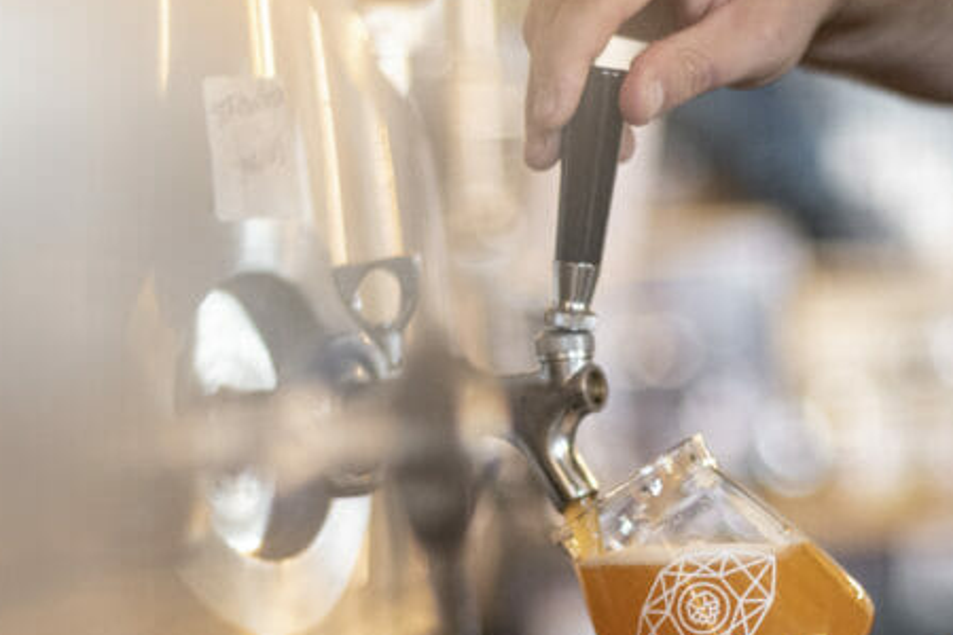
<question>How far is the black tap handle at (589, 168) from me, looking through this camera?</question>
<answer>78.7 cm</answer>
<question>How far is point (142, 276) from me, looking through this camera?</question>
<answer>66.1 cm</answer>
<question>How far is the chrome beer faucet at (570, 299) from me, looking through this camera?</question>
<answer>77.7 cm</answer>
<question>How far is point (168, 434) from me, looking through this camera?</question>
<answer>67.4 cm</answer>
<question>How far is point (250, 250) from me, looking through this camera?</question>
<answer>71.3 cm</answer>
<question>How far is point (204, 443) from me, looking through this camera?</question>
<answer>69.3 cm</answer>
